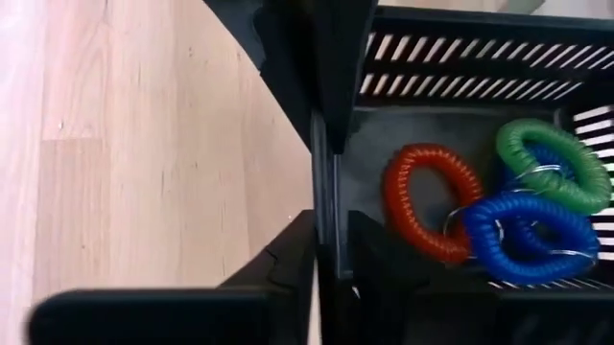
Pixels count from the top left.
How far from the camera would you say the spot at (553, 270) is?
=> 14.3 cm
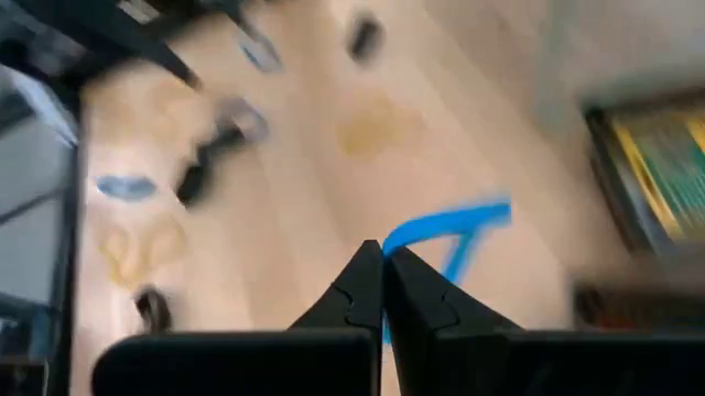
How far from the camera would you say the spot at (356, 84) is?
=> 38.5 cm
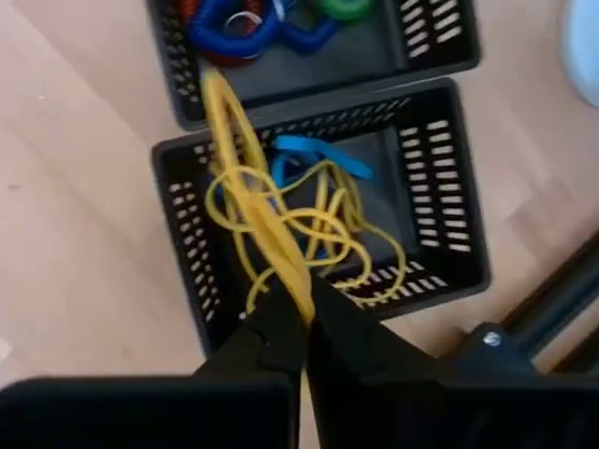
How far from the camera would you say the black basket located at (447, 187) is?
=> 23.2 cm
